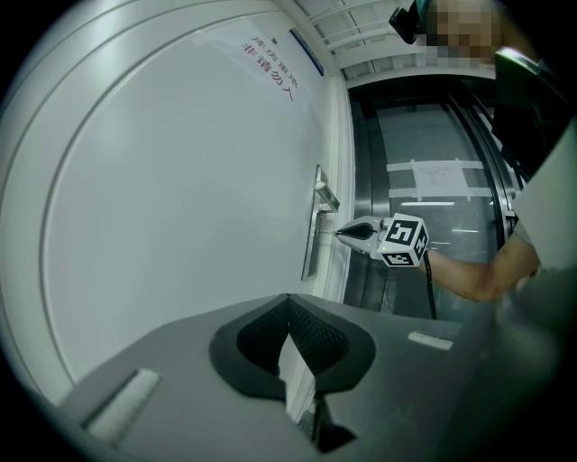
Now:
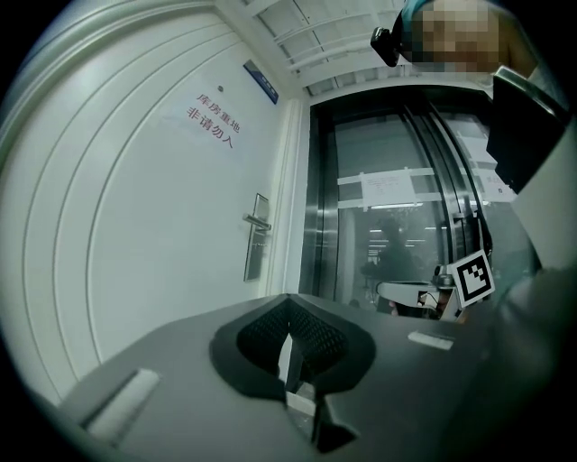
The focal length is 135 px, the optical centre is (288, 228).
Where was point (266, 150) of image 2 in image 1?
[322, 118]
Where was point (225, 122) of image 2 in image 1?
[284, 72]
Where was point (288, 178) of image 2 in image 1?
[345, 154]
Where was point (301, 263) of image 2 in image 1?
[350, 259]
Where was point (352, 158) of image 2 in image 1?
[398, 145]
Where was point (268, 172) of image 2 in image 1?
[325, 143]
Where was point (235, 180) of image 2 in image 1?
[297, 139]
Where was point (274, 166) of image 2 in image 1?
[329, 139]
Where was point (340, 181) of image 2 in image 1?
[389, 168]
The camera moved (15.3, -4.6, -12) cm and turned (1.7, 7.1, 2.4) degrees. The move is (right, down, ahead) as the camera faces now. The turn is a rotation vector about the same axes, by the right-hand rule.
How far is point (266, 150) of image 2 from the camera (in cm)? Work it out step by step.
Match in image 1: (322, 118)
Lens distortion: too large to triangulate
Depth by eye ≈ 55.5 cm
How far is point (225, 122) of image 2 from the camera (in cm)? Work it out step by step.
Match in image 1: (284, 72)
Lens distortion: too large to triangulate
Depth by eye ≈ 36.7 cm
